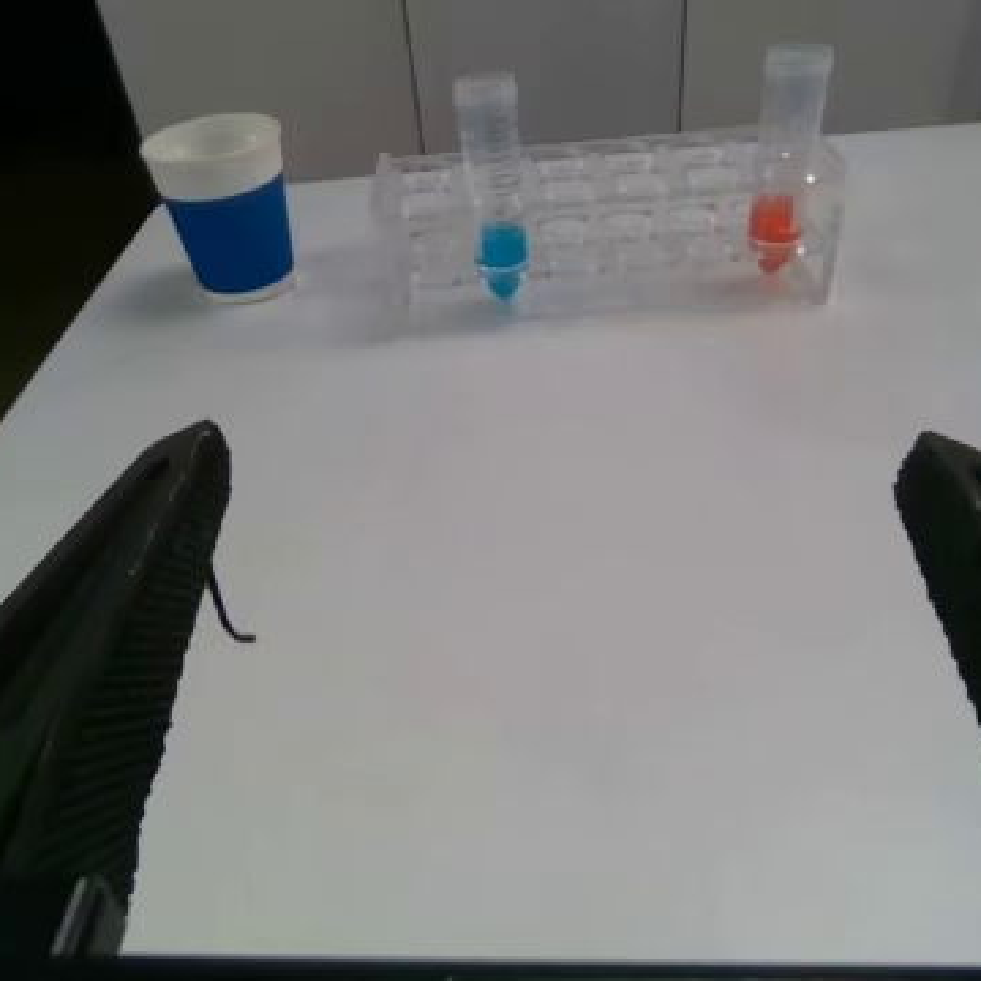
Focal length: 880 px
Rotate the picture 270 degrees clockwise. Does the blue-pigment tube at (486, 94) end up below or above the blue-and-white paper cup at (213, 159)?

above

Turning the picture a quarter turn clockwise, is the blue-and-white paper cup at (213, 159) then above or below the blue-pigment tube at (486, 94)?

above

